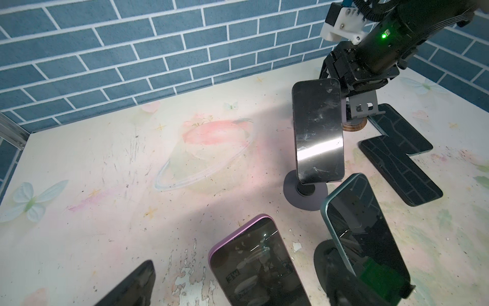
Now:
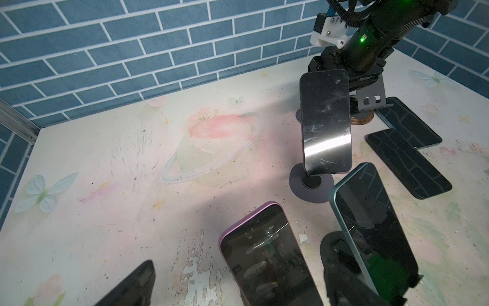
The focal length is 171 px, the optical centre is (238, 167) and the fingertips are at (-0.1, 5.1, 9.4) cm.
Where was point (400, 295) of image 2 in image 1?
[394, 303]
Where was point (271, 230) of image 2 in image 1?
[262, 243]
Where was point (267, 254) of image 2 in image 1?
[262, 259]
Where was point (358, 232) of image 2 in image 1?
[352, 238]
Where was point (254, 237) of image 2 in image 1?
[245, 252]
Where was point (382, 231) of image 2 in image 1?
[374, 238]
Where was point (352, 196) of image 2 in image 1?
[343, 206]
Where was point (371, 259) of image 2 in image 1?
[366, 263]
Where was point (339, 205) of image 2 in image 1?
[332, 214]
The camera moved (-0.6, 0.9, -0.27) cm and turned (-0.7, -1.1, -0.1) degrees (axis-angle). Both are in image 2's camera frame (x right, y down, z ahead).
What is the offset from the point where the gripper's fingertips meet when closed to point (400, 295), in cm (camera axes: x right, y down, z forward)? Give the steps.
Match in image 1: (394, 303)
Lens distortion: small
With the camera's turn undone = (394, 303) rotated by (0.7, 1.1, 0.1) degrees = (398, 302)
Shift in y = 302 - 295 = 7 px, too small to triangulate
Depth by eye ~ 19.3 cm
Right of the camera ~ 18.5 cm
Down from the camera ~ 13.4 cm
From the fingertips = (right, down, depth) - fingertips = (18.5, 13.4, 19.3) - (-0.1, 5.1, 9.4) = (18.6, 8.3, 9.9) cm
If I closed now, would that point be between the fingertips? no
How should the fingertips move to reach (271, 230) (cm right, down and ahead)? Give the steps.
Match in image 1: (262, 243)
Lens distortion: small
With the camera's turn undone = (262, 243) rotated by (0.7, 1.1, 0.1) degrees = (265, 241)
Shift in y = 241 - 230 = 11 px
Pixels from centre = 241 - 167 = 74 px
Depth = (focal length * move down - pixels from centre * move ahead) / shift = (171 * 0.9 - 74 * (-0.27)) / 11 = (153.9 - (-19.98)) / 11 = 173.88 / 11 = 15.8 cm
Right of the camera ~ 3.1 cm
Down from the camera ~ 5.4 cm
From the fingertips = (right, down, depth) - fingertips = (3.1, 5.4, 15.8) - (-0.1, 5.1, 9.4) = (3.2, 0.3, 6.4) cm
If I closed now, would that point be between the fingertips? no
